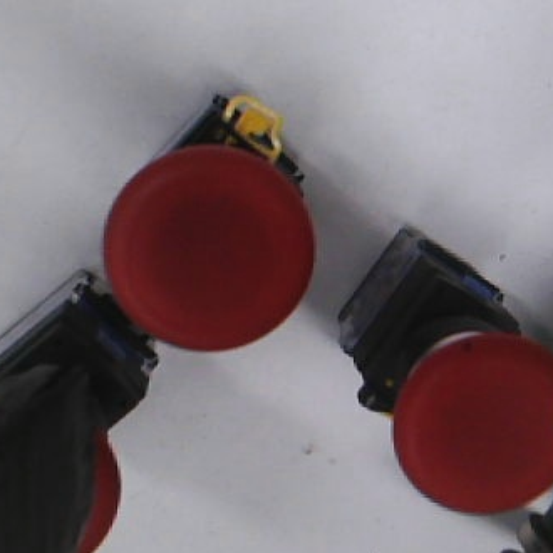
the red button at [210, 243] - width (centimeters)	3.8
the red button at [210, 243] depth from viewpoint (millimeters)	149
